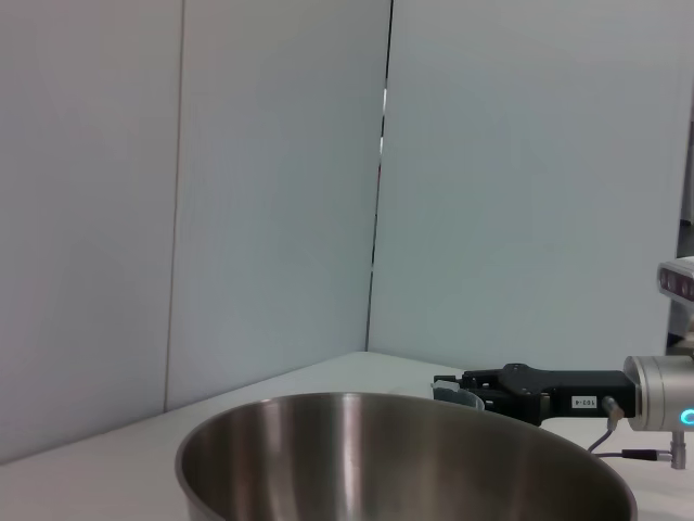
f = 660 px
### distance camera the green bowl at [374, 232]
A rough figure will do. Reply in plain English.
I'd need a view that shows the green bowl, and this one doesn't.

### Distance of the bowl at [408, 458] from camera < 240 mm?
No.

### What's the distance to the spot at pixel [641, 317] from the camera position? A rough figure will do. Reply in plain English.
The spot at pixel [641, 317] appears at a camera distance of 840 mm.

